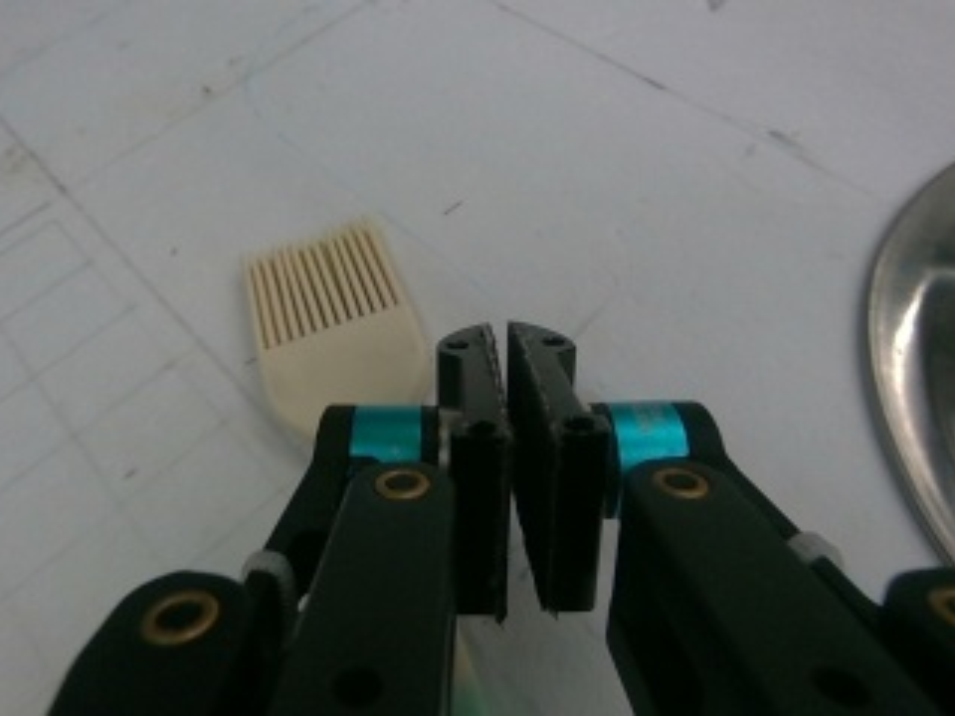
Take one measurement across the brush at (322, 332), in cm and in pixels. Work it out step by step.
Actual size ≈ 3.3 cm
Endpoints: (256, 355), (409, 304)
Size in pixels = √((409 - 256)² + (355 - 304)²) = 161 px
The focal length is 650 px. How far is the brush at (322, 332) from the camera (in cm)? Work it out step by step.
Depth = focal length · actual size / size in pixels = 650 · 3.3 / 161 = 13.3 cm
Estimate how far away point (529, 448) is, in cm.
8.3
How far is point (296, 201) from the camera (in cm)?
15.5
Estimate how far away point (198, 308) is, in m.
0.14
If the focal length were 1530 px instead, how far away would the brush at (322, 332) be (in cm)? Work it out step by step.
Depth = focal length · actual size / size in pixels = 1530 · 3.3 / 161 = 31.4 cm
